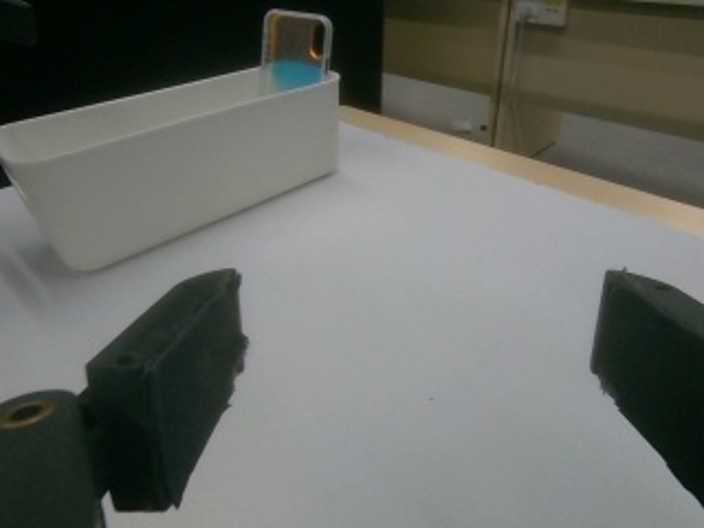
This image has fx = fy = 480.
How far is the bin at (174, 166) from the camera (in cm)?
38.6
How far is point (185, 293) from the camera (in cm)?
8.5
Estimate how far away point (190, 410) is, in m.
0.074
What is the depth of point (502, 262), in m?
0.362
